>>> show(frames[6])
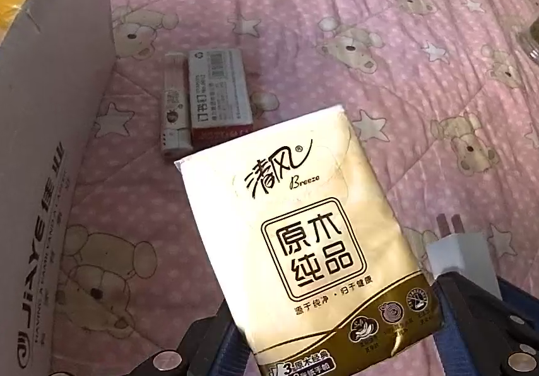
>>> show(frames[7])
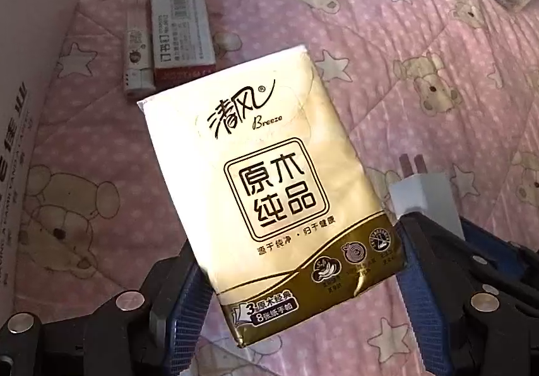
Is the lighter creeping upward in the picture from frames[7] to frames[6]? No
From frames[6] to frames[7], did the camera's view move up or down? Down
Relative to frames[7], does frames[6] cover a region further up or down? Up
